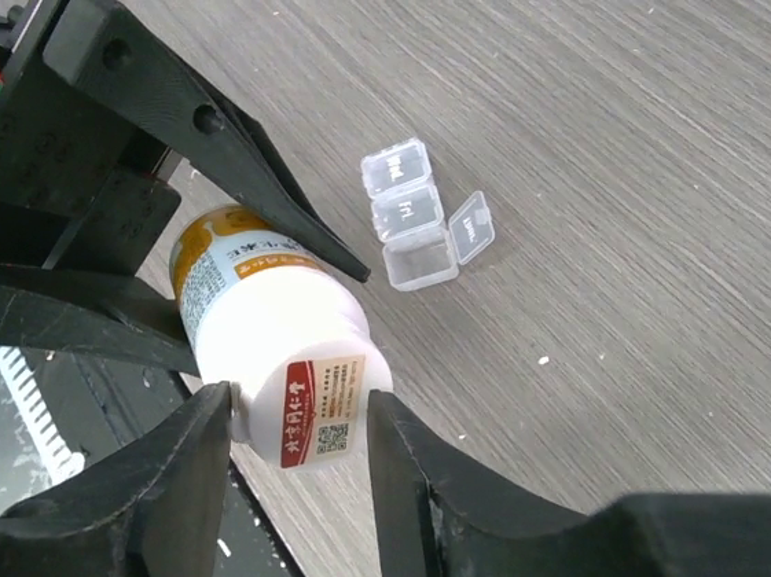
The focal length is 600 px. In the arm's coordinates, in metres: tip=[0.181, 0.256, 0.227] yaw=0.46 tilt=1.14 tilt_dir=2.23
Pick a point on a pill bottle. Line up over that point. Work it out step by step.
Pill bottle: pixel (272, 319)
Going straight down, the gripper lands at: (294, 399)
Offset right in the image ~ -0.006 m
Offset up in the image ~ 0.021 m
Image right, in the arm's axes = (cos(yaw), sin(yaw)) = (cos(0.46), sin(0.46)) = (0.896, 0.444)
Image up, in the arm's axes = (-sin(yaw), cos(yaw)) = (-0.444, 0.896)
Move = offset right * image right + offset up * image up = -0.006 * (0.896, 0.444) + 0.021 * (-0.444, 0.896) = (-0.015, 0.016) m
Target = tip + move = (0.181, 0.256) + (-0.015, 0.016) = (0.166, 0.272) m
Length of the move = sqrt((-0.015)**2 + 0.016**2) = 0.022 m
Lined up before moving (within 0.02 m)? 0.022 >= 0.02, so no
